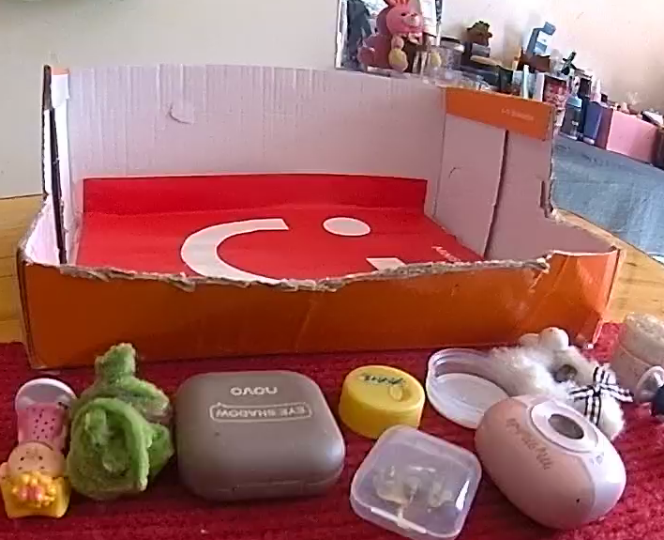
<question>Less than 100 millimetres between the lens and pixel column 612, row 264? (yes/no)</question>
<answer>no</answer>
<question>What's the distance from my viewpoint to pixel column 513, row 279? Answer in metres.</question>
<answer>around 0.225 metres</answer>
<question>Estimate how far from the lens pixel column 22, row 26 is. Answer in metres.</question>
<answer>around 1.088 metres</answer>
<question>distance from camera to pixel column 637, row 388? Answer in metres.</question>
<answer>around 0.233 metres</answer>
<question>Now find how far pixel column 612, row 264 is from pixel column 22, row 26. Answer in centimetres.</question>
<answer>around 127.7 centimetres</answer>
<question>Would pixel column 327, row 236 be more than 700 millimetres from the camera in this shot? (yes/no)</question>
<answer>no</answer>
